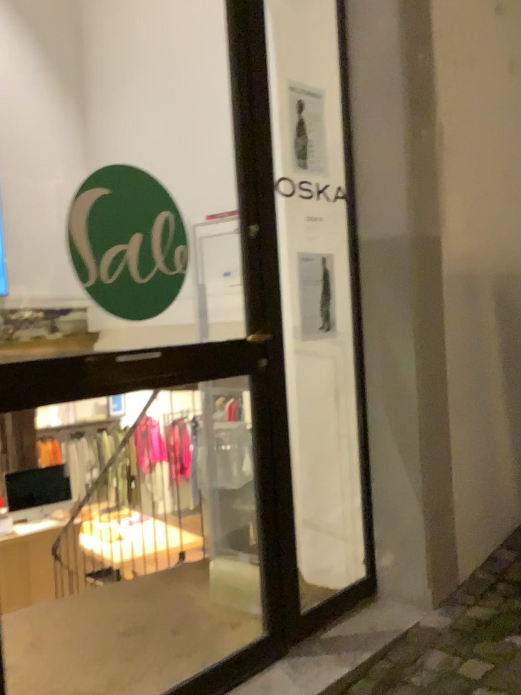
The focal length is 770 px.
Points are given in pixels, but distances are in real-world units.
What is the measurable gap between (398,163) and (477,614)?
1.55 metres

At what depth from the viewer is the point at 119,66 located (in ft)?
14.8

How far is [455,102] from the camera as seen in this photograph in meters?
2.84

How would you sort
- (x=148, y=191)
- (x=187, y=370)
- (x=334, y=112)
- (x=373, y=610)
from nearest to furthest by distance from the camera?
(x=148, y=191) → (x=187, y=370) → (x=373, y=610) → (x=334, y=112)

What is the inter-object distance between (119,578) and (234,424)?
2.61 feet

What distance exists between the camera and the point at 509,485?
3228 millimetres

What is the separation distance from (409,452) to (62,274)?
2.86 meters

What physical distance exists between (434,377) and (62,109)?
126 inches

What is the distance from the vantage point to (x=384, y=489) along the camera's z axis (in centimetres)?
273

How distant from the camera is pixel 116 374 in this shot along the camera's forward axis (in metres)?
1.93

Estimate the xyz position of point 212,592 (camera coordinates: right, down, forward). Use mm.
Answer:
(-184, 940, 2949)

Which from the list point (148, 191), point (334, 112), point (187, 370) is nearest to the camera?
point (148, 191)

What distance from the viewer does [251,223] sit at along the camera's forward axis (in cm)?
245

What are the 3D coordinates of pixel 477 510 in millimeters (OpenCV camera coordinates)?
(854, 641, 2998)

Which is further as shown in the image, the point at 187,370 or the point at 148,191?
the point at 187,370

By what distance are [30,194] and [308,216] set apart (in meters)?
2.33

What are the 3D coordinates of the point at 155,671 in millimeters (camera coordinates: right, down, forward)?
(-327, 1008, 2399)

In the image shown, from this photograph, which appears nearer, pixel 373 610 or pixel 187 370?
pixel 187 370

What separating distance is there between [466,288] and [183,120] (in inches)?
75.1

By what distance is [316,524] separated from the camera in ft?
9.75

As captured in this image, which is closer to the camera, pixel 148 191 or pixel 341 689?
pixel 148 191

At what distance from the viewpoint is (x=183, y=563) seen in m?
3.32

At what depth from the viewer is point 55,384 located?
179 cm
